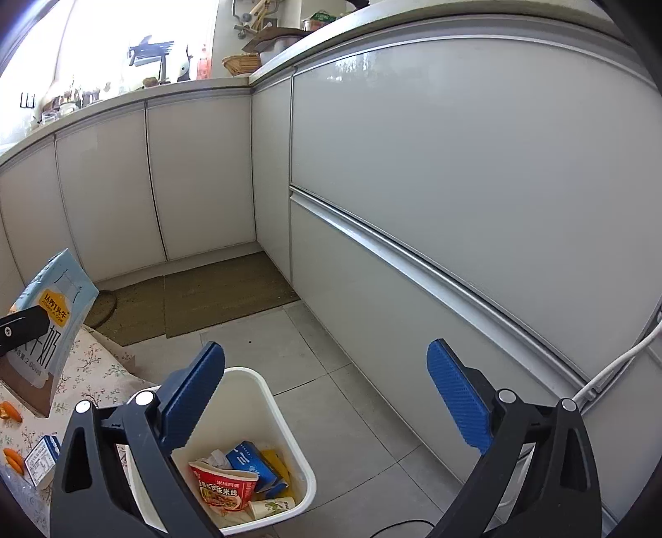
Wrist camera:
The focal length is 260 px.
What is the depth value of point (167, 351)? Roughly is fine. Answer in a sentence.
Its depth is about 0.64 meters.
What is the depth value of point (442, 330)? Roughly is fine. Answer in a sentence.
Its depth is about 0.31 meters.
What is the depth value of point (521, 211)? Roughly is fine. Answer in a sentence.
Its depth is about 0.19 meters.
